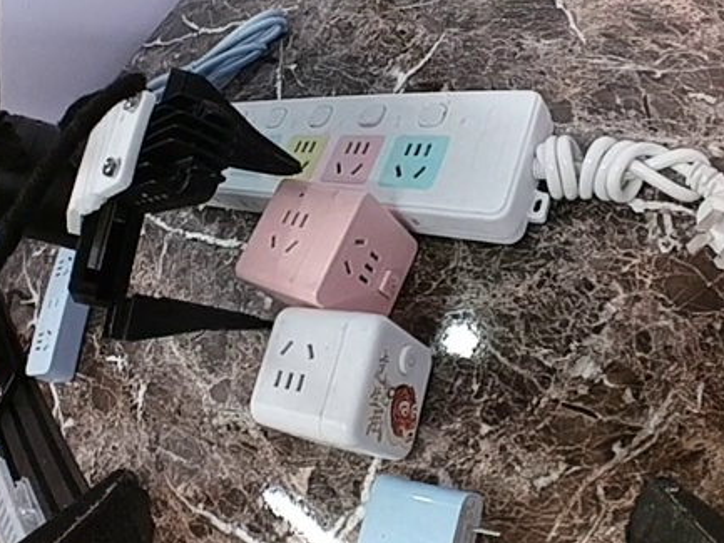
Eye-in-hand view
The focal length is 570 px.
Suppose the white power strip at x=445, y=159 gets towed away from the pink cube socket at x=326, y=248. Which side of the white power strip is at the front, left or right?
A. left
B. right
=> B.
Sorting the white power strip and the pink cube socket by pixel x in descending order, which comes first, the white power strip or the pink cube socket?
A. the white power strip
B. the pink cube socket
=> A.
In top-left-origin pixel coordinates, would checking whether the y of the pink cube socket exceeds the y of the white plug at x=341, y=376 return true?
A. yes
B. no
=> B.
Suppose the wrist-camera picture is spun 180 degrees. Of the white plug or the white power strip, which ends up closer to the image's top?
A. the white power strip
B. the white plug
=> B.
